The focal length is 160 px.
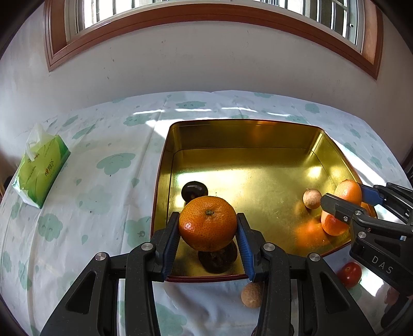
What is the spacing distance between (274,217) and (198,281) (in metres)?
0.11

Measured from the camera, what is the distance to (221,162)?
21.3 cm

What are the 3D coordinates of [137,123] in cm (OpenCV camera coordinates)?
(-14.0, -10.4, 28.7)

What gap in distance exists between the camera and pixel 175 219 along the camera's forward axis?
106mm

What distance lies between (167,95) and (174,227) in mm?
376

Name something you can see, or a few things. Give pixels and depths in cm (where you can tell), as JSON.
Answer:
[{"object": "dark fruit", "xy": [218, 261]}, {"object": "brown round fruit", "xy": [252, 295], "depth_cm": 9.5}, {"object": "green tissue pack", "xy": [41, 168]}, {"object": "red tomato", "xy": [349, 274]}, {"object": "mandarin", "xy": [207, 223], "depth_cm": 9.5}, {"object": "gold tray", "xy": [242, 134], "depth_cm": 21.5}]

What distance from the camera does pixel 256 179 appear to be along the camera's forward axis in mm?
196

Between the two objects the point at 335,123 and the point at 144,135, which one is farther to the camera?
the point at 335,123

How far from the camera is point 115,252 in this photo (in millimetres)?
131

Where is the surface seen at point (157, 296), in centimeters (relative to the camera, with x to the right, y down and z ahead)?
(-4.5, 11.0, 10.7)

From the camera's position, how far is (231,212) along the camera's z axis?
0.341 feet

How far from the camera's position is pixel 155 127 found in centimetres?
27.5

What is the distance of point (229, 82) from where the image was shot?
1.556 feet

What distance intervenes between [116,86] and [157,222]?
585 mm

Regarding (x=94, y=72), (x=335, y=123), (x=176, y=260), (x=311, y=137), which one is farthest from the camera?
(x=94, y=72)

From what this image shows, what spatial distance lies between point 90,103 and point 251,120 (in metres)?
0.67

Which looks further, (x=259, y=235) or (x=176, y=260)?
(x=176, y=260)

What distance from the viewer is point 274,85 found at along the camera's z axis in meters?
0.47
